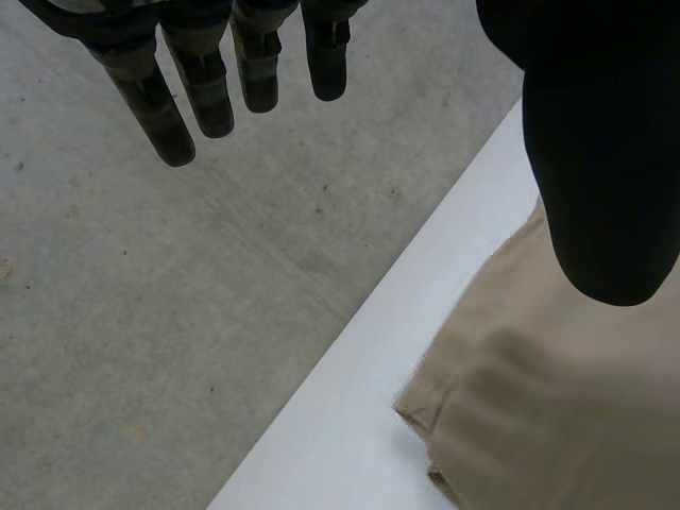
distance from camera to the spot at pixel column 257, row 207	25.1 inches.
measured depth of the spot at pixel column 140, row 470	22.2 inches.
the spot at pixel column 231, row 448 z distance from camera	23.7 inches.
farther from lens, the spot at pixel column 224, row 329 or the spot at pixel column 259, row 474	The spot at pixel column 224, row 329.
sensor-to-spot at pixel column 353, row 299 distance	26.5 inches.
